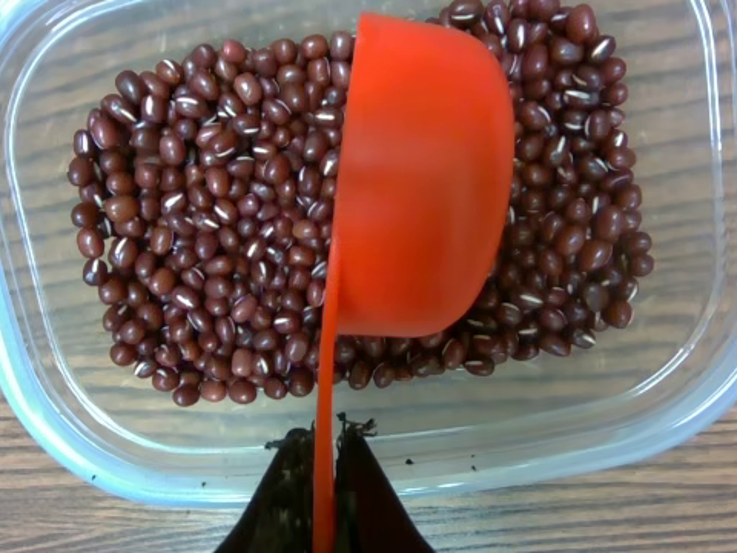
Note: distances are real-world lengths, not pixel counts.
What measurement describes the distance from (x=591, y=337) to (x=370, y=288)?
65 millimetres

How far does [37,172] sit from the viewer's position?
6.49 inches

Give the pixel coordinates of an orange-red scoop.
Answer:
(426,185)

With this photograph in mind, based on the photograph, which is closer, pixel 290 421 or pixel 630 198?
pixel 630 198

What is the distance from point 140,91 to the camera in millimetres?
119

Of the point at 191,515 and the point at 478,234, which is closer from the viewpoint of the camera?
the point at 478,234

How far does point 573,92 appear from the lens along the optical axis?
11.9cm

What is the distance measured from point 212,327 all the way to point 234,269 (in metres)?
0.017

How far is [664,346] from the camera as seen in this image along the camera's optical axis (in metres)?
0.170

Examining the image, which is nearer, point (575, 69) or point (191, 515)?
point (575, 69)

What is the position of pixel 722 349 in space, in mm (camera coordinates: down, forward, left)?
(14, 98, -66)

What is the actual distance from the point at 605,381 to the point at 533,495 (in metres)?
0.048

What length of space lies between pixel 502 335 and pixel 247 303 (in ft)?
0.216

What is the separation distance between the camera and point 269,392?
13.0 cm

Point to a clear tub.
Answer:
(20, 401)

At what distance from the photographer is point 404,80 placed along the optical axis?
0.297 ft

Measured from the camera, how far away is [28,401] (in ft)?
0.323

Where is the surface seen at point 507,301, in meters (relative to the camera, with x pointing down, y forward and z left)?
(0.006, 0.127, -0.035)

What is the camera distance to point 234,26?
6.18 inches
